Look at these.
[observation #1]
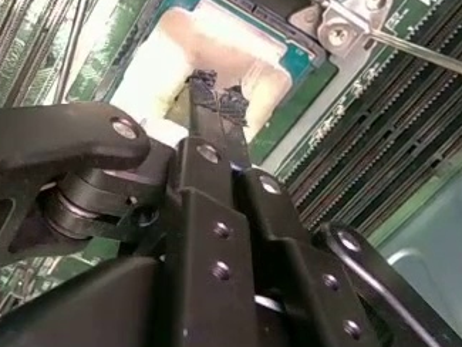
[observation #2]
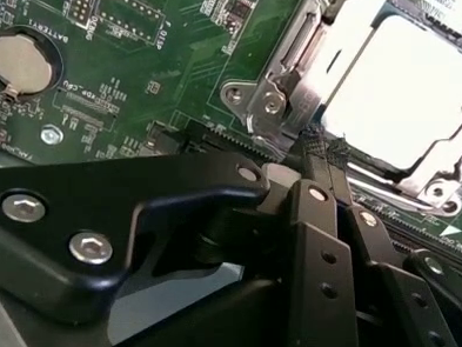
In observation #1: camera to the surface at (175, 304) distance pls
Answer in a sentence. The surface at (175, 304) is at a depth of 72 mm.
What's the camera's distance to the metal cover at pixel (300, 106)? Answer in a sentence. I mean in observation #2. Relative to the camera, the metal cover at pixel (300, 106) sits at a depth of 154 mm.
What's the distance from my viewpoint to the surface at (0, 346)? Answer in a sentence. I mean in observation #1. The depth of the surface at (0, 346) is 59 mm.
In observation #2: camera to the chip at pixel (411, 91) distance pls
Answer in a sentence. Looking through the camera, the chip at pixel (411, 91) is about 146 mm away.
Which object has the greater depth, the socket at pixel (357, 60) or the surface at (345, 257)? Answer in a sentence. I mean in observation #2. Between the socket at pixel (357, 60) and the surface at (345, 257), the one lying at greater depth is the socket at pixel (357, 60).
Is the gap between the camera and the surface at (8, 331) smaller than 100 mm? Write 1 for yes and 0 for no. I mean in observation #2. 1
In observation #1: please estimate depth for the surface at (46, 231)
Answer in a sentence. Along the camera's viewing axis, the surface at (46, 231) is 105 mm out.
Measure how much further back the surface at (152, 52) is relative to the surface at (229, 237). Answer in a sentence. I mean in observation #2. Subtracting the depth of the surface at (229, 237) from that of the surface at (152, 52) gives 51 mm.
